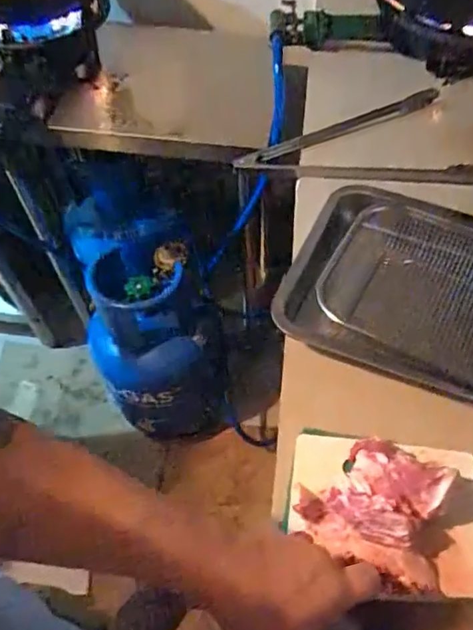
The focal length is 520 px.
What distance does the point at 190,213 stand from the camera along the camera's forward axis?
1.21 metres

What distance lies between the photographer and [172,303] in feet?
4.18

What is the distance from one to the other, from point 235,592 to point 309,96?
93.7 centimetres

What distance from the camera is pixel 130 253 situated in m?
1.29

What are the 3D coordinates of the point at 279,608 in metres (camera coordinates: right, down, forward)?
(0.029, 0.199, 0.332)

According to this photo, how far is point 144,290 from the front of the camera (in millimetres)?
1316

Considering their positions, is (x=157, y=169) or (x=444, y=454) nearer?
(x=444, y=454)

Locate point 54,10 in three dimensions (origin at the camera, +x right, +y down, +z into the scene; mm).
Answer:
(-318, -538, 1046)

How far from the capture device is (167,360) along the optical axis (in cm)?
126.6

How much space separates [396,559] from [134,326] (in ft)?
3.24

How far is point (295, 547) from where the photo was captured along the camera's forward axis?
36.4 centimetres

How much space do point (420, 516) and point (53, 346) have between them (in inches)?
58.27

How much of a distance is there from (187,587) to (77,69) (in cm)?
106.3

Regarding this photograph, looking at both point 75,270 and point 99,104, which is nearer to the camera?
point 99,104

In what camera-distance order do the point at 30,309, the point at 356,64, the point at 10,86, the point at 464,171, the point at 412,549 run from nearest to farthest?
the point at 412,549, the point at 464,171, the point at 356,64, the point at 10,86, the point at 30,309

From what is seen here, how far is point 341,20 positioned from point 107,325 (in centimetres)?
83.8

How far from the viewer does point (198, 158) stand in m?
1.11

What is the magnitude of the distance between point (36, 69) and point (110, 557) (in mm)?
1099

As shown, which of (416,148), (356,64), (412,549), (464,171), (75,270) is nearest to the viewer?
(412,549)

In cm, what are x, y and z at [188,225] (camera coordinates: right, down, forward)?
(-10.1, -19.6, 123.1)

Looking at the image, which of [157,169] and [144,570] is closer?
[144,570]

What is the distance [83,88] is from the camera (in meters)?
1.17

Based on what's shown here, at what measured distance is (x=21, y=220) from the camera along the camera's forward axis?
1.33 m
